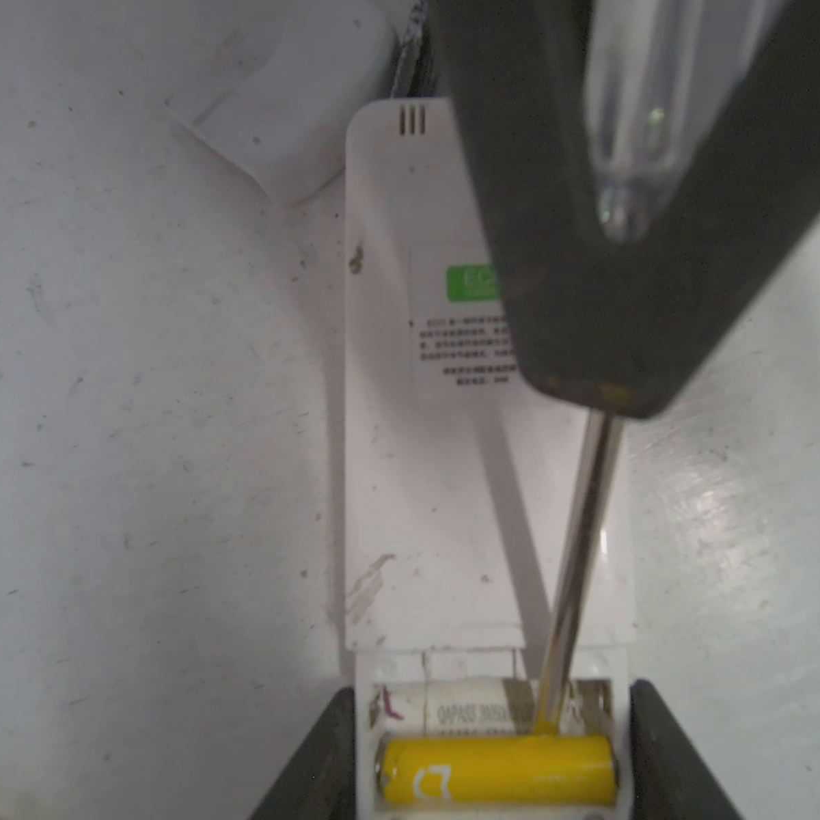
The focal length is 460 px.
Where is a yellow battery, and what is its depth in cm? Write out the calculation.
Pixel: (431, 770)
Opposite edges: (378, 770), (615, 770)
Apparent size = 615 - 378 = 237 px
True size ≈ 3.9 cm
Depth = focal length · true size / apparent size = 460 · 3.9 / 237 = 7.6 cm
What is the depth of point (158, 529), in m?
0.10
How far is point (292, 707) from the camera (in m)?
0.10
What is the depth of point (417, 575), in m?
0.08
